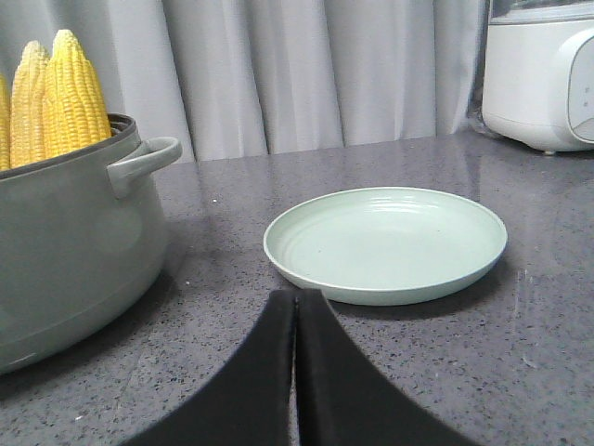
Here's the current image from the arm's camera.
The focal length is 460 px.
### Moving the green plate seen at (385, 243) horizontally to reach the corn cobs: right or left?
1) left
2) right
1) left

### Tell me whether the green plate seen at (385, 243) needs to go down or up in the image to reach the corn cobs.
1) down
2) up
2) up

